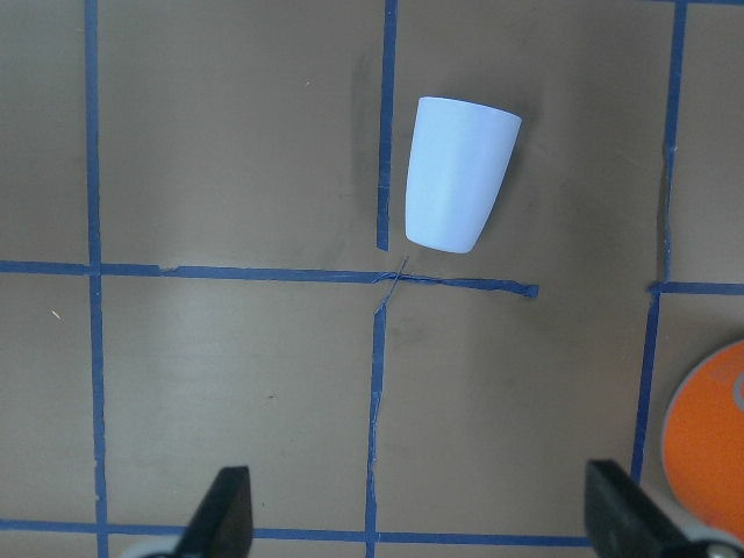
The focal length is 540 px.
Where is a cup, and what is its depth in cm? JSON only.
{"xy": [463, 140], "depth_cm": 38.4}
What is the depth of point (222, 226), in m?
0.458
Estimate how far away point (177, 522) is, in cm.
48.6
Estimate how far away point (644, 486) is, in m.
0.484
